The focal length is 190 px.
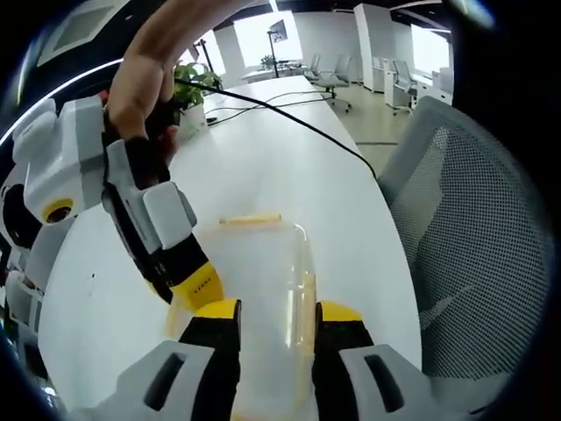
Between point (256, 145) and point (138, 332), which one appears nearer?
point (138, 332)

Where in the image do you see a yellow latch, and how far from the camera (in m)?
(307,294), 0.185 m

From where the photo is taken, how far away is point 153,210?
0.073 m

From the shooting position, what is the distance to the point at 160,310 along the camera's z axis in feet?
0.627

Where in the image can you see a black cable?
(303,124)

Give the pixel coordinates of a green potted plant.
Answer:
(191, 88)

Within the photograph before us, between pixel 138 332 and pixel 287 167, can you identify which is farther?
pixel 287 167

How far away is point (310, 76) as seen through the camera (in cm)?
230.0

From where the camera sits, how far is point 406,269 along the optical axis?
0.576ft

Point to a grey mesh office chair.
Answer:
(465, 228)

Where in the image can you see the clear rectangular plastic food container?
(259, 281)

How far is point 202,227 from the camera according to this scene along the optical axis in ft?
0.907

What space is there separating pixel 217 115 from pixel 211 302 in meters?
0.840

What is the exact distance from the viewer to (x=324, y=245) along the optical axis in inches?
8.71

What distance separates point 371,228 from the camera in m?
0.223

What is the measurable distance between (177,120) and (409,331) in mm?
763

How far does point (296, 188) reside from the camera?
297 millimetres

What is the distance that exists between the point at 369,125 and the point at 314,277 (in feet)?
8.708

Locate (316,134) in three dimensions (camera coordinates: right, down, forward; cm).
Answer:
(9.3, -20.2, 41.8)

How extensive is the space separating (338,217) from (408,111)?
3576 mm

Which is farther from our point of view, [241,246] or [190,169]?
[190,169]

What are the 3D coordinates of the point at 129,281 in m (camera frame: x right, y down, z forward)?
(-0.254, 0.110, 0.227)

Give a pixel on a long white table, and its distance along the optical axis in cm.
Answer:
(263,167), 35.5 cm
